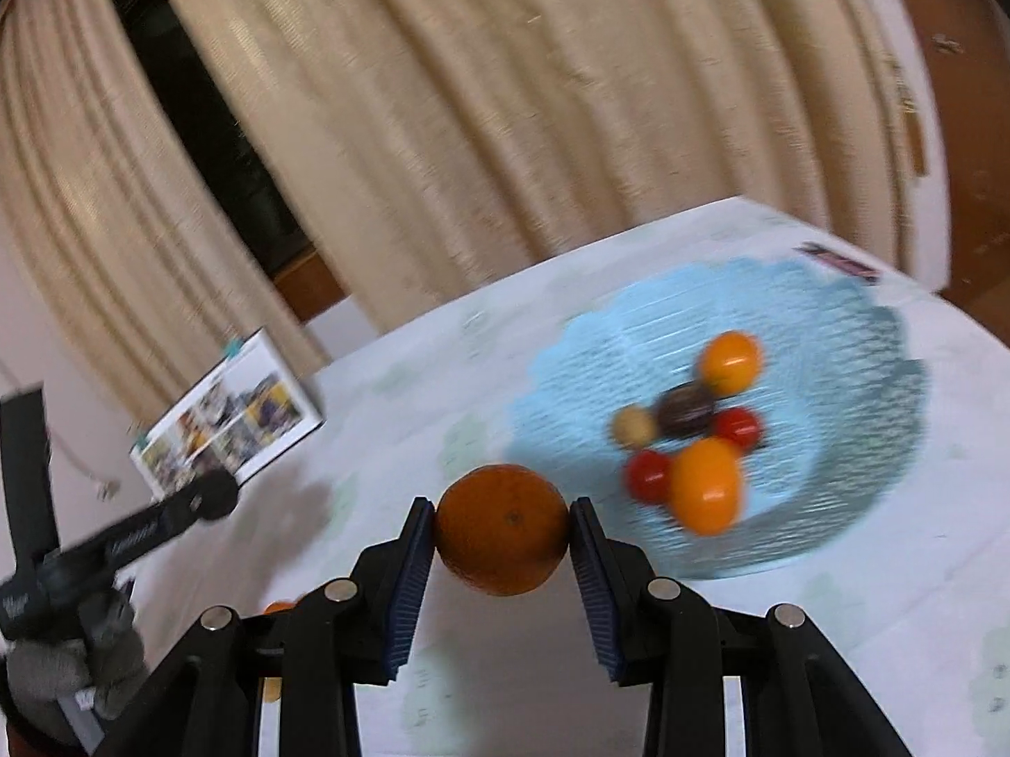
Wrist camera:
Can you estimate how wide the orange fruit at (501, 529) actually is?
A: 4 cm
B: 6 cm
A: 4 cm
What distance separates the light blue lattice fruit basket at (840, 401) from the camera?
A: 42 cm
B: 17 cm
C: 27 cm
B: 17 cm
